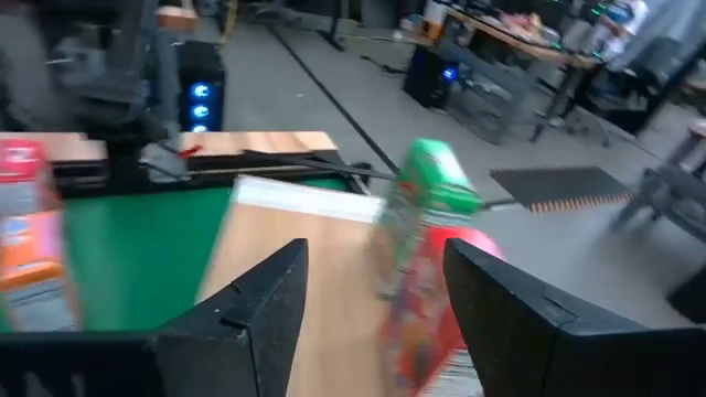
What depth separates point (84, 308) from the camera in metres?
0.393

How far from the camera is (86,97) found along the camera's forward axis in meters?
0.451

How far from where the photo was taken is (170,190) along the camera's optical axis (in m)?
0.570

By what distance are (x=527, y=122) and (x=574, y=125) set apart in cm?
85.1

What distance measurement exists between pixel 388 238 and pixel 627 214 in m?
2.975

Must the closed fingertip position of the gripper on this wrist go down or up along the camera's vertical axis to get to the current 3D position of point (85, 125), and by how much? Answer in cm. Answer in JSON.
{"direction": "up", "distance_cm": 11.2}

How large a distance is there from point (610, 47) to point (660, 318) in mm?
2439

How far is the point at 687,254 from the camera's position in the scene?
2418 millimetres

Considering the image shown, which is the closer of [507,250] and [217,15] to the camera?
[507,250]

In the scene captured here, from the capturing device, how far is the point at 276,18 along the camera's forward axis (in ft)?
14.641

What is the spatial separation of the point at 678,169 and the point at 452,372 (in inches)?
114.08

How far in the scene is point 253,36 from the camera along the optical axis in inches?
159.32

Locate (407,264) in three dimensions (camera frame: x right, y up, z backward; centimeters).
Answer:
(4.6, -5.3, -28.3)

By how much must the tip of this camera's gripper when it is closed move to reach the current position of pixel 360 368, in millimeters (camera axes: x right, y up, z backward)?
(-3, -108, -152)

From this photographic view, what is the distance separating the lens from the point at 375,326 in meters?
0.292

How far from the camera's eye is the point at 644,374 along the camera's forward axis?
0.043 m

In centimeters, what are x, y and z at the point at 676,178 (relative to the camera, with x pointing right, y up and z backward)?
(207.5, 11.7, -225.1)

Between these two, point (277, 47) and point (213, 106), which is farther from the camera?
point (277, 47)

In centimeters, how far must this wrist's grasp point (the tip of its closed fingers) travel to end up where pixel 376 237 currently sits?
22.5

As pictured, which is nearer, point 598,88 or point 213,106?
point 213,106

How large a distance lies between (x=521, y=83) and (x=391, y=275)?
3201 millimetres

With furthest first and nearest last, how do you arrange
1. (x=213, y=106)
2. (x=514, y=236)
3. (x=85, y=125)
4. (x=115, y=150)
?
(x=514, y=236) → (x=213, y=106) → (x=115, y=150) → (x=85, y=125)

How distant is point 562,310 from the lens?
0.210ft

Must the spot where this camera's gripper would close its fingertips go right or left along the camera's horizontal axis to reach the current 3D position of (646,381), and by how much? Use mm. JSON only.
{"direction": "right", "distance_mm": 25}

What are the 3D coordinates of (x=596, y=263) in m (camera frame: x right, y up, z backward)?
(1.458, -0.393, -2.102)

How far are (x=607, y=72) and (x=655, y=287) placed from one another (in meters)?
2.348

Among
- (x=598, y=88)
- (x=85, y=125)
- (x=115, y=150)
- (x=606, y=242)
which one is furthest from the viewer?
(x=598, y=88)
